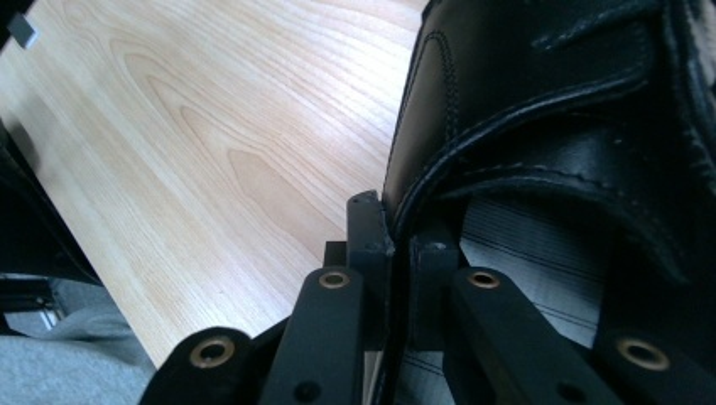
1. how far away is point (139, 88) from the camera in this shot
Depth: 27.8 cm.
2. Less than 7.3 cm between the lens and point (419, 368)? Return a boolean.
false
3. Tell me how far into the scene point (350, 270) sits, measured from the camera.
7.7 cm, roughly.
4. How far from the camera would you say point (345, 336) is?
Close to 5.9 cm.
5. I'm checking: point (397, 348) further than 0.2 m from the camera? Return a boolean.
false
